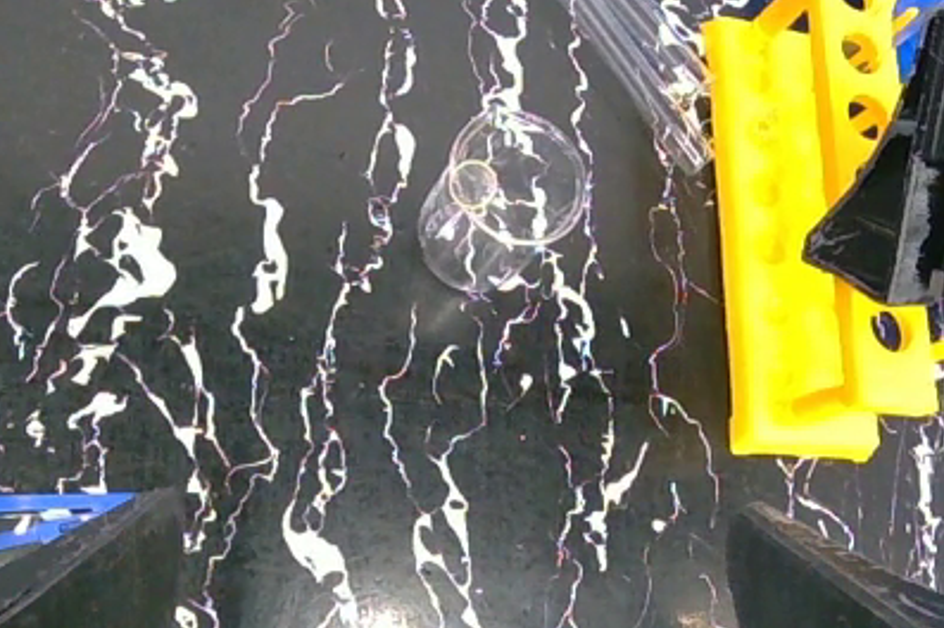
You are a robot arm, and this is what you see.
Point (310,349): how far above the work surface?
about 0.0 centimeters
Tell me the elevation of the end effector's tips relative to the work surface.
about 24.2 centimeters
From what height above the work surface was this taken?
about 38.6 centimeters
